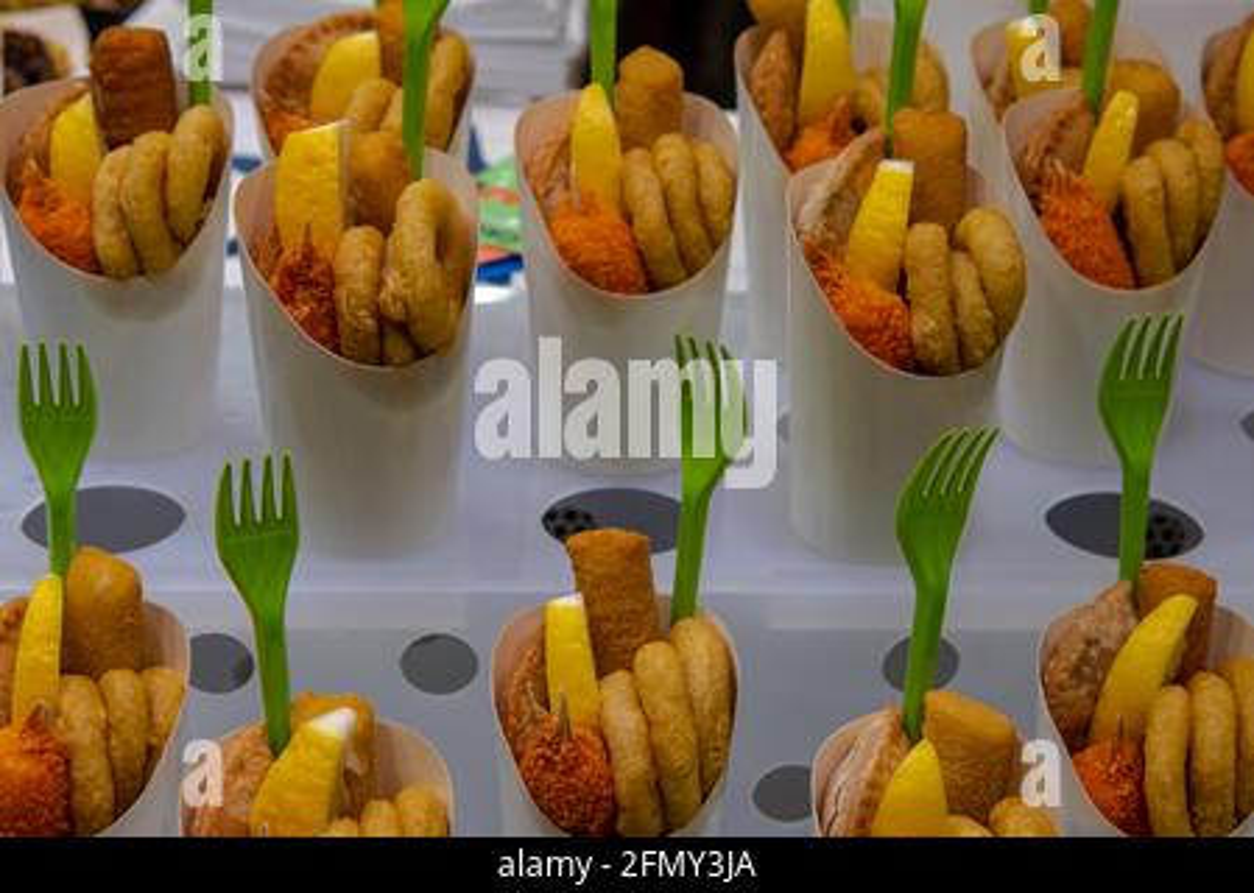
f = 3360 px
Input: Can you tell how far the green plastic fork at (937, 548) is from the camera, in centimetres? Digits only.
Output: 105.0
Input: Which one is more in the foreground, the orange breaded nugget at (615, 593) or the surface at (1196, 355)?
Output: orange breaded nugget at (615, 593)
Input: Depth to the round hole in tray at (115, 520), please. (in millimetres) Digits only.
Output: 1236
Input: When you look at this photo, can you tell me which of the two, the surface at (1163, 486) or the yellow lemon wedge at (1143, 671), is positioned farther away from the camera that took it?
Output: surface at (1163, 486)
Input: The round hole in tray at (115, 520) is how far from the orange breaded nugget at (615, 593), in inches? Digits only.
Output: 9.4
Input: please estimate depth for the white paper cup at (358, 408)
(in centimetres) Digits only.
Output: 118.6
